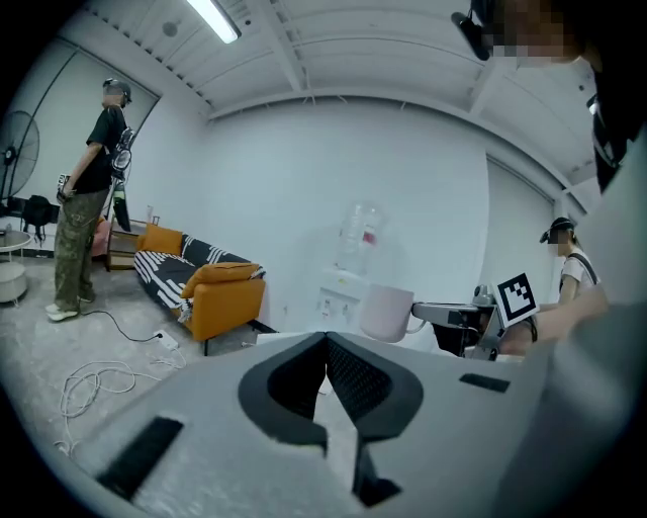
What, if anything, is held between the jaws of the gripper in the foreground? Nothing clearly visible.
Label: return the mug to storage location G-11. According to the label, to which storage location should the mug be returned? G-11
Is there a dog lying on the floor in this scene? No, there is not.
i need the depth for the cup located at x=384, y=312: 23.5 cm
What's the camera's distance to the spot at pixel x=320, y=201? 131.0 cm
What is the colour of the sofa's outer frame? The sofa's outer frame is orange.
